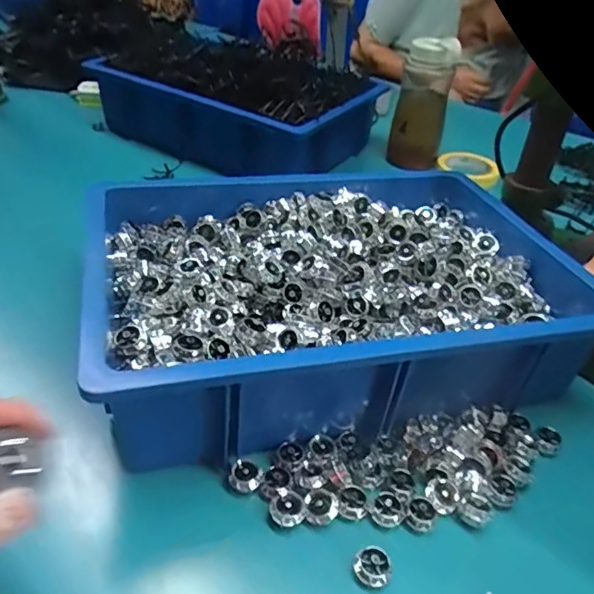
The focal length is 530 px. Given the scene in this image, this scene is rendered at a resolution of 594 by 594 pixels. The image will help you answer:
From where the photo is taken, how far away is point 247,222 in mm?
561

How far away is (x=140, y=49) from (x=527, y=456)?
990 mm

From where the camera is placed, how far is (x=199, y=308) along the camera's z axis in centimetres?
49.5

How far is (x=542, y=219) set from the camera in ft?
2.24

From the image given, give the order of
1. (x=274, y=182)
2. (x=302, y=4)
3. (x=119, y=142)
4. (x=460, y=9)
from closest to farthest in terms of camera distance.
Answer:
(x=274, y=182) → (x=119, y=142) → (x=460, y=9) → (x=302, y=4)

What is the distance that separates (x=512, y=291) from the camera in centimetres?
50.4

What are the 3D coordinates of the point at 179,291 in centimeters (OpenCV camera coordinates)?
(-11.1, -0.6, 49.9)

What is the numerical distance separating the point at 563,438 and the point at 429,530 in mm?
171

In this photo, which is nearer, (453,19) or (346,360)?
(346,360)

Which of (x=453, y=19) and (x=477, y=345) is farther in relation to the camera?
(x=453, y=19)

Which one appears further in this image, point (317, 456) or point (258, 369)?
point (317, 456)

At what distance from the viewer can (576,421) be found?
484 millimetres

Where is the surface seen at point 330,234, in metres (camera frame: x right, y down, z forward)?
(0.034, -0.063, 0.538)

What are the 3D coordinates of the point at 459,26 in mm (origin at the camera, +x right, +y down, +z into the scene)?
(445, -739, 1446)

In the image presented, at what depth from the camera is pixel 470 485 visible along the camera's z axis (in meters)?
0.40

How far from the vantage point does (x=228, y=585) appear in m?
0.35

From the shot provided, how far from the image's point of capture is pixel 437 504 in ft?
1.29

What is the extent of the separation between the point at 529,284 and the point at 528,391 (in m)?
0.11

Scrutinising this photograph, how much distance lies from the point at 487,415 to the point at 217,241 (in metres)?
0.31

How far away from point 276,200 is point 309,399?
26.3 centimetres

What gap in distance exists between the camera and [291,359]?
0.36 m

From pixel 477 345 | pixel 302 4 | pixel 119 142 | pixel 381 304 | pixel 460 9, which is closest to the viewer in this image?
pixel 477 345

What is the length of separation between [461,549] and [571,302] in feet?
0.90
